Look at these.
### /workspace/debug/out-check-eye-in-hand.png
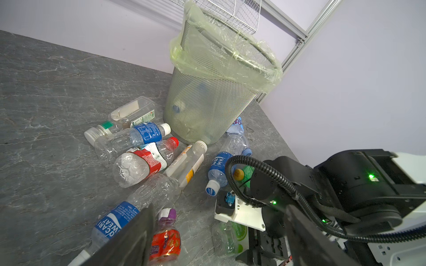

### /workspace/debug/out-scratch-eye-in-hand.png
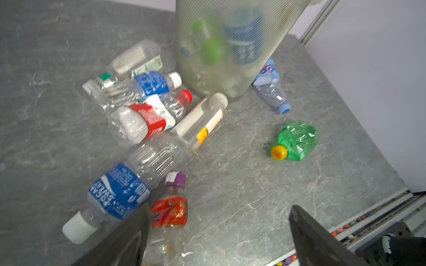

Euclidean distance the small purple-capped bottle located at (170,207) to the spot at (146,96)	176 mm
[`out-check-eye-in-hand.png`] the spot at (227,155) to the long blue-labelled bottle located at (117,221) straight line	275 mm
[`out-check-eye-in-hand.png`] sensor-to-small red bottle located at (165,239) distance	250 mm
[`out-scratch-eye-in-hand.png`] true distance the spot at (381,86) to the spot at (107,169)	866 mm
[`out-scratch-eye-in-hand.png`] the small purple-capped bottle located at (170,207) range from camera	211 mm
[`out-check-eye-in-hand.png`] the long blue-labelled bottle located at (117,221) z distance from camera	224 mm
